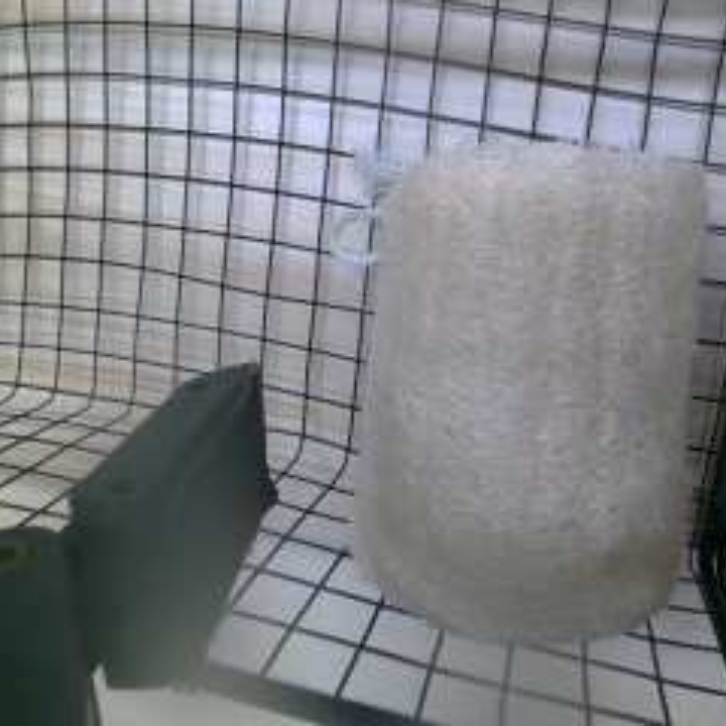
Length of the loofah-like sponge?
Approx. 77 millimeters
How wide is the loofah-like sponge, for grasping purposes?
Approx. 54 millimeters
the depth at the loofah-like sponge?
Approx. 102 millimeters
